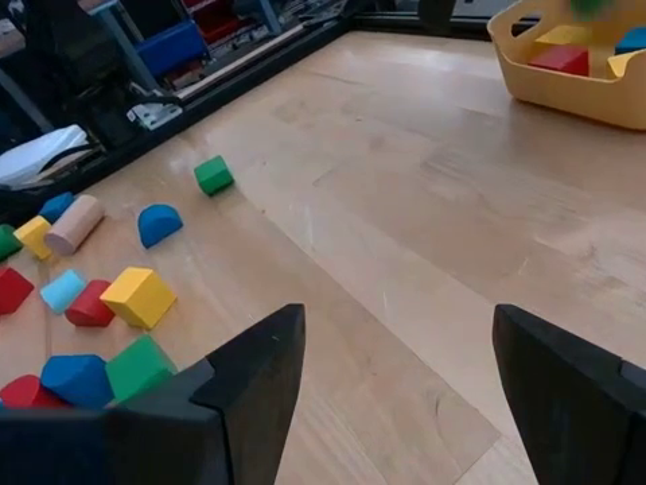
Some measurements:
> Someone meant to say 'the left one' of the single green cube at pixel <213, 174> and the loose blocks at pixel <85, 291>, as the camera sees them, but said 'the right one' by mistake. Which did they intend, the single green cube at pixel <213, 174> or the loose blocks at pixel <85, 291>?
the loose blocks
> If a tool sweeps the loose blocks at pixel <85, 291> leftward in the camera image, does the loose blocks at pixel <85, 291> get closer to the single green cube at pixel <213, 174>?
no
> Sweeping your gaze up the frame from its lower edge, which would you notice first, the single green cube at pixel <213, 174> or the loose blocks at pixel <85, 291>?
the loose blocks
